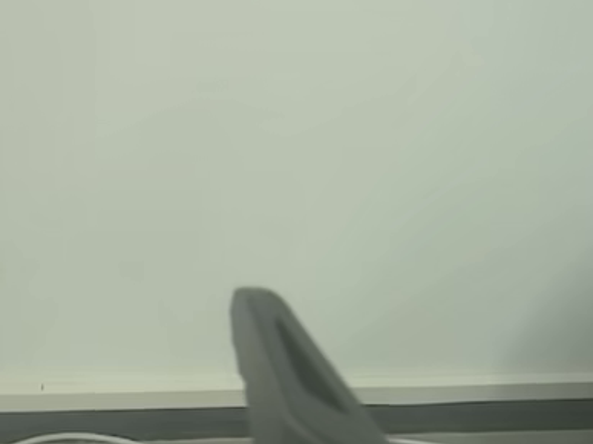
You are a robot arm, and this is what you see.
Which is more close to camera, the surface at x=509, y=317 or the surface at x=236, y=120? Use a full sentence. Of the surface at x=509, y=317 and the surface at x=236, y=120, the lower depth value goes to the surface at x=236, y=120.
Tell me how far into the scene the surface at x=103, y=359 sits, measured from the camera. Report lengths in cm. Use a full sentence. From the viewpoint of this photo, the surface at x=103, y=359 is 73.8 cm away.
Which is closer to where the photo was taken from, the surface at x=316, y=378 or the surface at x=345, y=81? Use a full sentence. Between the surface at x=316, y=378 and the surface at x=345, y=81, the lens is nearest to the surface at x=316, y=378.
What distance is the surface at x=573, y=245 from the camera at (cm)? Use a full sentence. The camera sees the surface at x=573, y=245 at a depth of 80.2 cm.
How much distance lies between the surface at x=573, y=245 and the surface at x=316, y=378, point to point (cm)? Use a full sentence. A string stretched from the surface at x=573, y=245 to the surface at x=316, y=378 would measure 75.5 cm.
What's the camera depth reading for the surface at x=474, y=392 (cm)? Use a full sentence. From the viewpoint of this photo, the surface at x=474, y=392 is 86.8 cm away.
